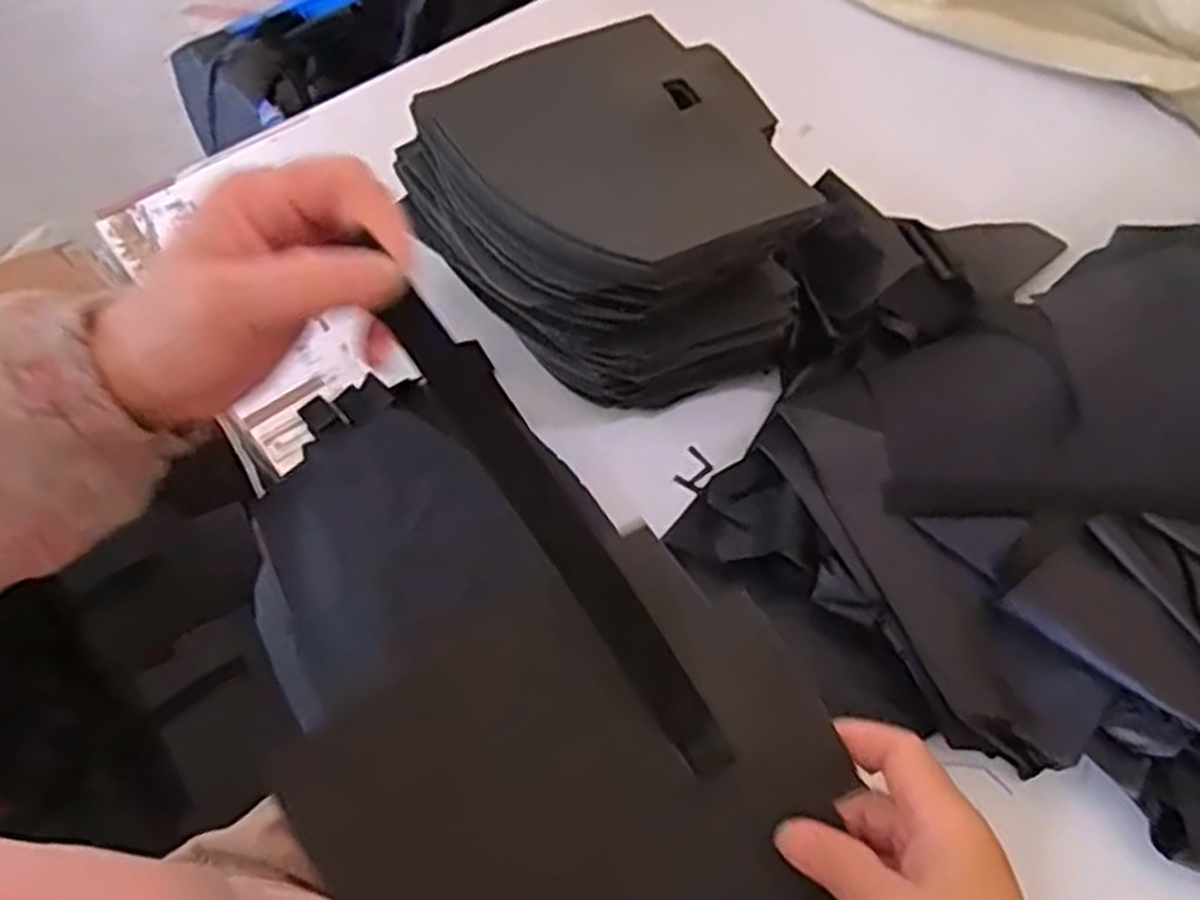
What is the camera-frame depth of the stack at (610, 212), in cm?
62.8
